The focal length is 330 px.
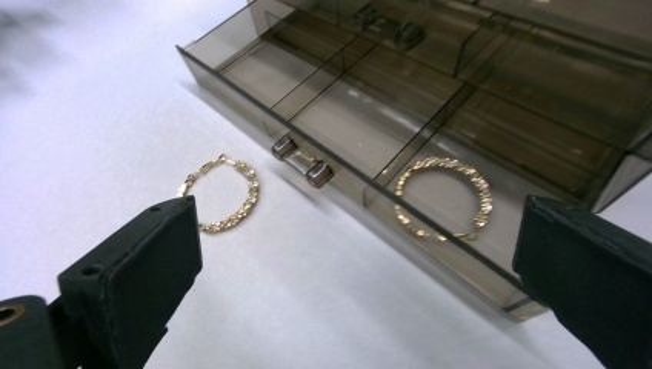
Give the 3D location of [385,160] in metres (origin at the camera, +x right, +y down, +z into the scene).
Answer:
(0.032, -0.013, 0.177)

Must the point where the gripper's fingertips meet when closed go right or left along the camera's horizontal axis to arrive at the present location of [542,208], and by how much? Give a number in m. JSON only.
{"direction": "right", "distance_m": 0.044}

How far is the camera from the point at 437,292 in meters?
0.14

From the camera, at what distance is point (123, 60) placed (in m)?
0.25

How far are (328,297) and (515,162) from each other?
0.11 metres

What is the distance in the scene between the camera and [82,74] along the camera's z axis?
250 mm

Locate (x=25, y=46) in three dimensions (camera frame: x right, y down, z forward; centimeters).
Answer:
(-25.2, -11.7, 27.9)

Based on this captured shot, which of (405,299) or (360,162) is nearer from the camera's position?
(405,299)

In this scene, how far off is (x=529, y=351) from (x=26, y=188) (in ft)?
0.88

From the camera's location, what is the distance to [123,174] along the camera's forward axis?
192 mm

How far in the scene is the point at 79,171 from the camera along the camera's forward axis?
197mm

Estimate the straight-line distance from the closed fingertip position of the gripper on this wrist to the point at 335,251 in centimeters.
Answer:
4.6

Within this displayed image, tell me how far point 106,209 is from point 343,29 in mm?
162

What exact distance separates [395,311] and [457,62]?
0.361ft

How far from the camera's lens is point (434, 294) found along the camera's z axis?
13.8 centimetres

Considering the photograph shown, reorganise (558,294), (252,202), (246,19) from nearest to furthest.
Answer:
(558,294)
(252,202)
(246,19)

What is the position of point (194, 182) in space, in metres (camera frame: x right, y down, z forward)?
(-0.071, -0.002, 0.183)

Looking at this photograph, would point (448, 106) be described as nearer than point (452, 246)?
No

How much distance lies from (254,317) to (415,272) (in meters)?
0.07

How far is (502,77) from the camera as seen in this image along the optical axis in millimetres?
136

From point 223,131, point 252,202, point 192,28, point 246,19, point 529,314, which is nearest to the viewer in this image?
point 529,314

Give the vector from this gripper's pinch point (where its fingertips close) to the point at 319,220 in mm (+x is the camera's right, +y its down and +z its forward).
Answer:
(-12, 9, 50)

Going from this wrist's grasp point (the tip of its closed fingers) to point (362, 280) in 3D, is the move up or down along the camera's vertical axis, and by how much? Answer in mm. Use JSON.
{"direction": "down", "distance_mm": 33}

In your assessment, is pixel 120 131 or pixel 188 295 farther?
pixel 120 131

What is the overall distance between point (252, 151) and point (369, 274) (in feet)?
0.31

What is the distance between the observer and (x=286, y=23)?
8.63 inches

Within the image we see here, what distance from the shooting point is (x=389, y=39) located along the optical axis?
151 mm
